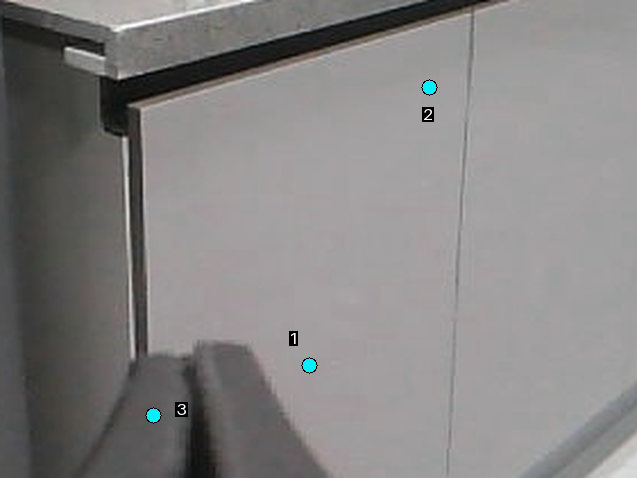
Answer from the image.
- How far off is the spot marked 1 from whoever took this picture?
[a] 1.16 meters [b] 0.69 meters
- [a] 1.16 meters
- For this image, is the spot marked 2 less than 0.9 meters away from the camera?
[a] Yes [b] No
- [b] No
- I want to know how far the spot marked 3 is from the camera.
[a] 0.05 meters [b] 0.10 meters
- [b] 0.10 meters
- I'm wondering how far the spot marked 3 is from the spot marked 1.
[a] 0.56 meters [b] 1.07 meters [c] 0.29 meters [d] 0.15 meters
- [b] 1.07 meters
